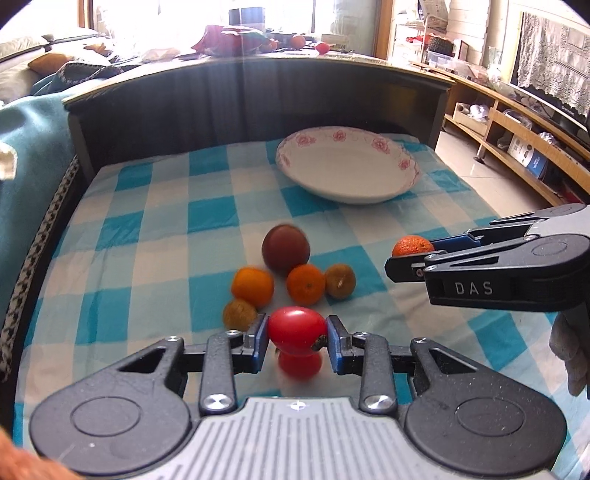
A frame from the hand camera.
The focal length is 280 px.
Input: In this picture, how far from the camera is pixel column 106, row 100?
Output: 25.8 cm.
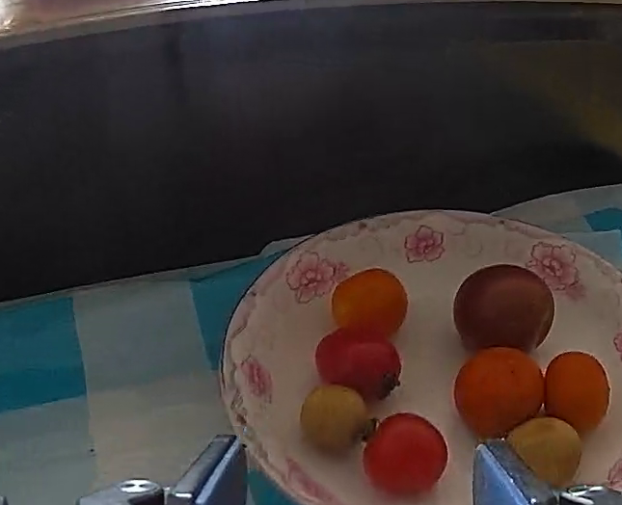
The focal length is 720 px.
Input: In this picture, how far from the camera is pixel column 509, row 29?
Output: 30.8 cm.
